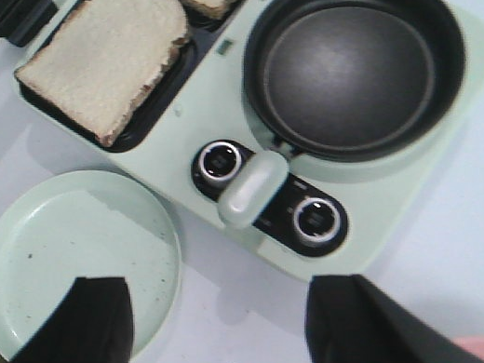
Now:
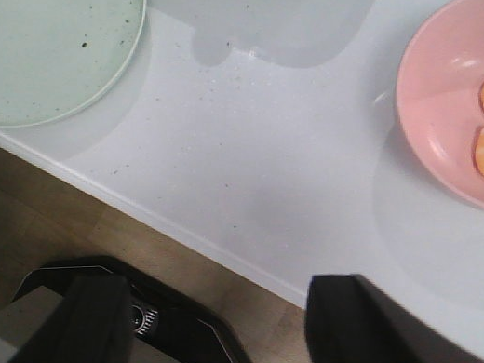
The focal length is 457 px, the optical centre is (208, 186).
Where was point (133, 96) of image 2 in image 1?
[163, 350]
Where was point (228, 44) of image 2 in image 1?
[247, 311]
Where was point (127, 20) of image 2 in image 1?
[163, 280]
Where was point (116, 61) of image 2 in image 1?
[151, 318]
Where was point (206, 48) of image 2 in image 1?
[228, 312]
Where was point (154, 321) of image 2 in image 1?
out of view
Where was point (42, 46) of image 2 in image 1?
hidden
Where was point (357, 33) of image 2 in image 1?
hidden
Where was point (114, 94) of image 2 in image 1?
[148, 346]
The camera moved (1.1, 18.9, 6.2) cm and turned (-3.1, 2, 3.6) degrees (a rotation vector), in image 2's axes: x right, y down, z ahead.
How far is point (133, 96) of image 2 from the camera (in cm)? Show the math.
Same point in image 1: (163, 350)
Lens distortion: small
Without the rotation = (163, 350) rotated by (3.1, -2, -3.6) degrees = (157, 326)
Shift in y = 326 − 96 = 230 px
Pixels from centre = 326 − 186 = 140 px
Depth = (focal length × move down − pixels from centre × move ahead) ÷ shift = (457 × 18.9 − 140 × 6.2) ÷ 230 = (8637.3 − 868) ÷ 230 = 7769.3 ÷ 230 = 33.8 cm
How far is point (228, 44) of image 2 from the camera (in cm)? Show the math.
Same point in image 1: (247, 311)
Lens distortion: small
Without the rotation = (247, 311) rotated by (3.1, -2, -3.6) degrees = (237, 282)
Shift in y = 282 − 44 = 238 px
Pixels from centre = 282 − 186 = 96 px
Depth = (focal length × move down − pixels from centre × move ahead) ÷ shift = (457 × 18.9 − 96 × 6.2) ÷ 238 = (8637.3 − 595.2) ÷ 238 = 8042.1 ÷ 238 = 33.8 cm
